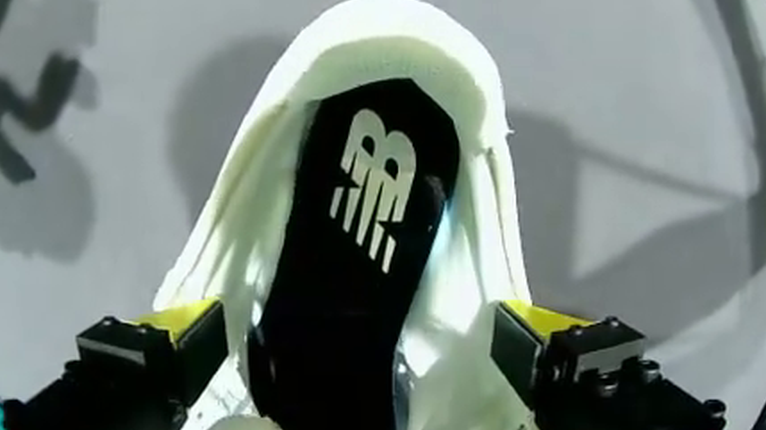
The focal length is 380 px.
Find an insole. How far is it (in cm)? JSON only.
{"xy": [379, 161], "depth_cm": 14.3}
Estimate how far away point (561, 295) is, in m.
0.205
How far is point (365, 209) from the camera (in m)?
0.146
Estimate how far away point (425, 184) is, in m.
0.141
